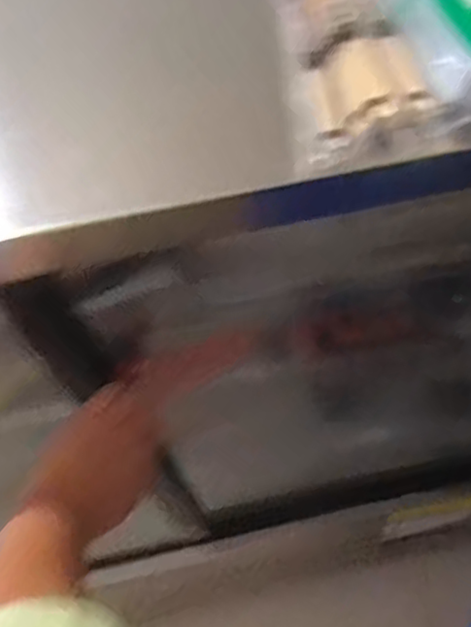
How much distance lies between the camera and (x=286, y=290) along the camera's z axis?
0.677 metres

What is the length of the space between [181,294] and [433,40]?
1.181 ft

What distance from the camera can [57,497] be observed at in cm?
49.5

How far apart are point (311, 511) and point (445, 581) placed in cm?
45.5

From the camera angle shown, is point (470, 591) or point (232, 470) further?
point (470, 591)

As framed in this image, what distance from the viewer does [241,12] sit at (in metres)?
0.515

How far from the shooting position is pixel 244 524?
1.015 metres

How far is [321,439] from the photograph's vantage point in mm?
1101

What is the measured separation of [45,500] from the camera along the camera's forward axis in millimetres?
490

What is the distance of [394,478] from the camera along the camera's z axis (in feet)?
3.320

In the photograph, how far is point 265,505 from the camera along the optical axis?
1.017 meters

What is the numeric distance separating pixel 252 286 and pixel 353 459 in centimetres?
52.2

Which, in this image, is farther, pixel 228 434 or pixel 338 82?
pixel 228 434

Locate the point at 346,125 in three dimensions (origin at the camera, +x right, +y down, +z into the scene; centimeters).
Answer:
(6.1, -10.3, 37.3)

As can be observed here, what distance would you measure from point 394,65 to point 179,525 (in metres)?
0.762

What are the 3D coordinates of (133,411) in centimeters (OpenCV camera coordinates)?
(-7.7, 7.5, 56.1)

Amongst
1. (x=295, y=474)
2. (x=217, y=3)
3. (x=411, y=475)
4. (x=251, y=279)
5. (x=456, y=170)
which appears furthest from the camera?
(x=295, y=474)

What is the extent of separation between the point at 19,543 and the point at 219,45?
389mm

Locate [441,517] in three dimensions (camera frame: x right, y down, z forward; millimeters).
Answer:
(315, 312, 1064)

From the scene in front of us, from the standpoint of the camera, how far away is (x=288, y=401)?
1065 mm

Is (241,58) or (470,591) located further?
(470,591)

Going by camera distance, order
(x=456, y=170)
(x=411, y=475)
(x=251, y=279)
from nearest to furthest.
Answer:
(x=456, y=170)
(x=251, y=279)
(x=411, y=475)

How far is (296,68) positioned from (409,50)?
0.067 m
